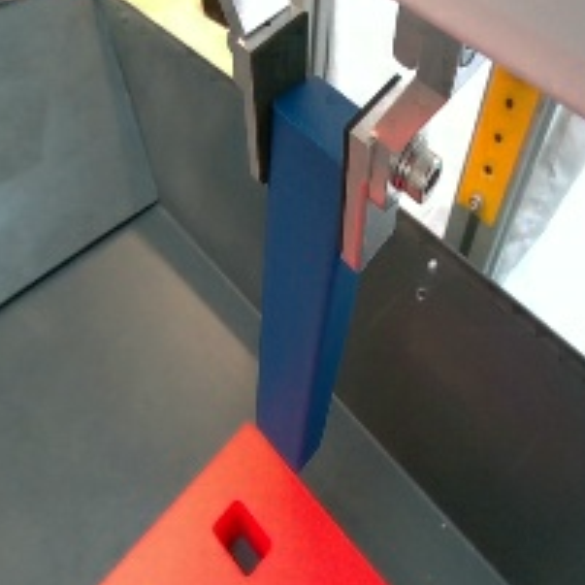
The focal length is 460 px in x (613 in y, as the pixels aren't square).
> Can you estimate how far point (403, 219) is from point (435, 475)?
(A) 0.158 m
(B) 0.087 m
(C) 0.048 m
(A) 0.158 m
> Find the real distance, not the image one, between point (362, 539) and point (254, 557).
(A) 0.085 m
(B) 0.042 m
(A) 0.085 m
> Could you check which is nearer to the camera, point (56, 266) or point (254, 557)?
(A) point (56, 266)
(B) point (254, 557)
(B) point (254, 557)
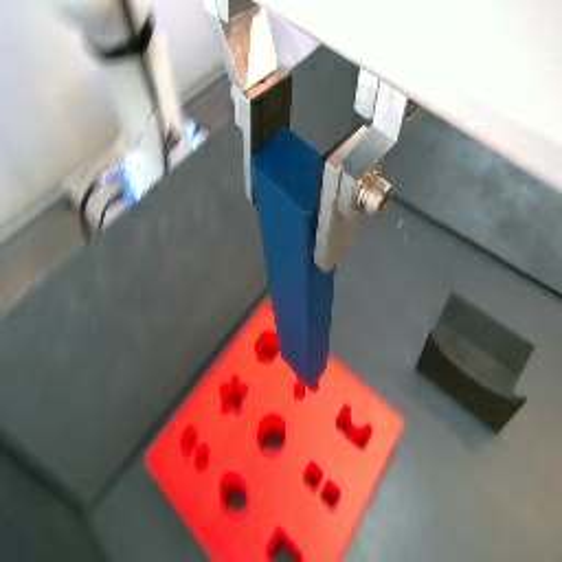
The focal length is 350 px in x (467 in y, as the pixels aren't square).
> Can you estimate how far point (394, 488) is from point (141, 330)?
(A) 0.095 m
(B) 0.369 m
(C) 0.187 m
(B) 0.369 m
> Find the real distance, not the image one, between point (532, 466) and point (266, 455).
(A) 0.338 m
(B) 0.660 m
(C) 1.287 m
(A) 0.338 m
> Could you check which is nearer to the camera, point (437, 479) or point (121, 194)?
(A) point (121, 194)
(B) point (437, 479)
(B) point (437, 479)
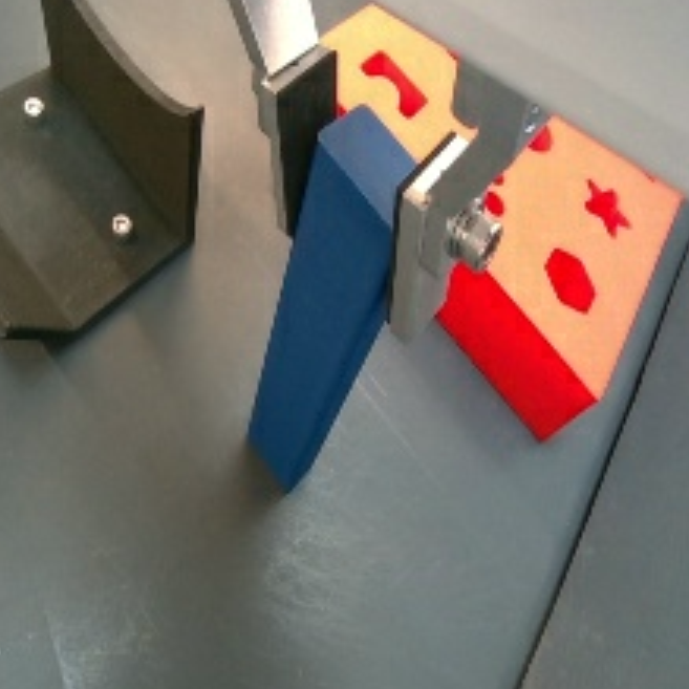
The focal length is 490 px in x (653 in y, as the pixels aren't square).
> Can you estimate how far point (413, 152) is from point (668, 67)?
(A) 0.155 m
(B) 0.065 m
(C) 0.100 m
(D) 0.240 m
(D) 0.240 m
> Find the real distance, not the image one, between point (237, 268) and point (464, 442).
(A) 0.152 m
(B) 0.253 m
(C) 0.699 m
(D) 0.421 m
(A) 0.152 m
> Could you check which is nearer to the camera, point (668, 67) or point (171, 171)?
(A) point (668, 67)
(B) point (171, 171)
(A) point (668, 67)
